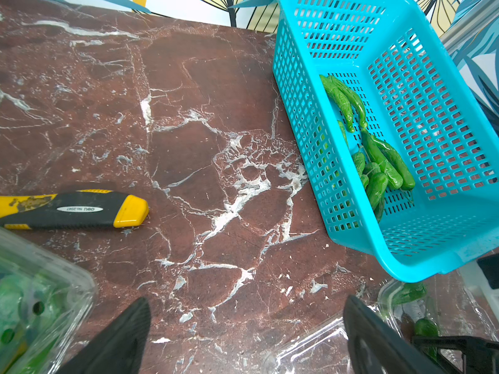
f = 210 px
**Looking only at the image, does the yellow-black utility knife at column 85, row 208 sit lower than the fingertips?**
no

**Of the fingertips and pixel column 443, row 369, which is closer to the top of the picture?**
the fingertips

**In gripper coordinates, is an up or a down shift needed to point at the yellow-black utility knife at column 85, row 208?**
down

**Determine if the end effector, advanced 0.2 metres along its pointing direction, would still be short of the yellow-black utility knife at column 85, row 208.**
no

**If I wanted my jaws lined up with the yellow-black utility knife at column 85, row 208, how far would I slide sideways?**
15.4 centimetres left

